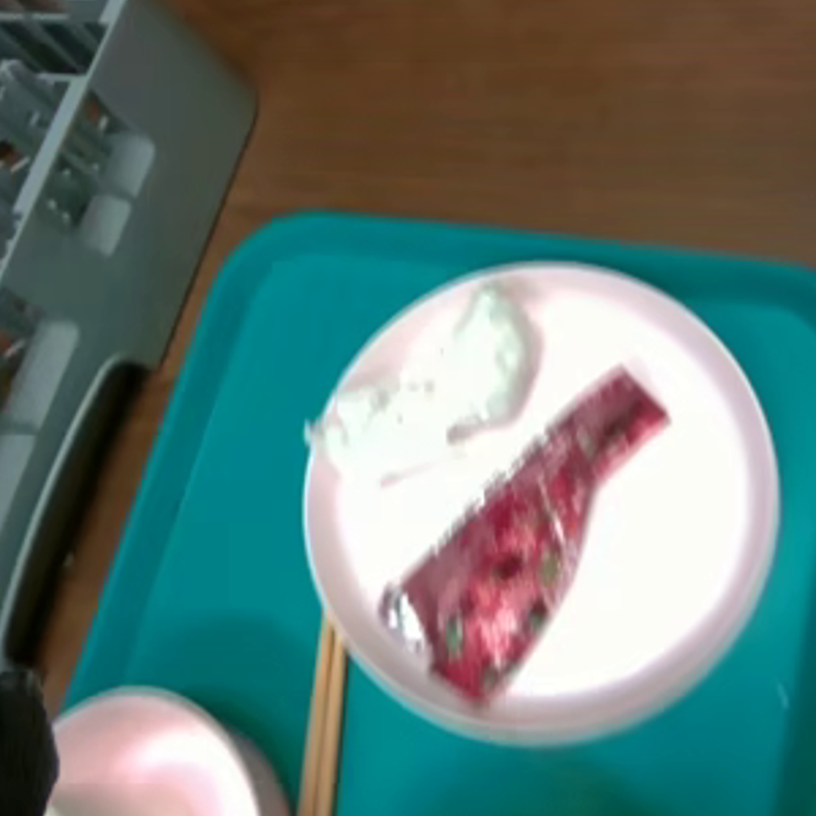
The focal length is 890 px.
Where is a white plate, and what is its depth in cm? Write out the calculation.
Position in the image: (648, 621)
Endpoints: (541, 265), (541, 741)
Size in the image = 741 − 265 = 476 px
Real size ≈ 18.6 cm
Depth = focal length × real size / size in the image = 890 × 18.6 / 476 = 34.8 cm
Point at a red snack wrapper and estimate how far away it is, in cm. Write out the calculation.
Position in the image: (474, 605)
Endpoints: (427, 656), (664, 413)
Size in the image = √((664 − 427)² + (656 − 413)²) = 339 px
Real size ≈ 13.1 cm
Depth = focal length × real size / size in the image = 890 × 13.1 / 339 = 34.4 cm
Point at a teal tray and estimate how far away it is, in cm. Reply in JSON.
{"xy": [678, 806], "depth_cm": 31.3}
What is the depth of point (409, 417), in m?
0.375
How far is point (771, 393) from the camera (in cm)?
34.8
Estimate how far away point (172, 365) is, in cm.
44.7
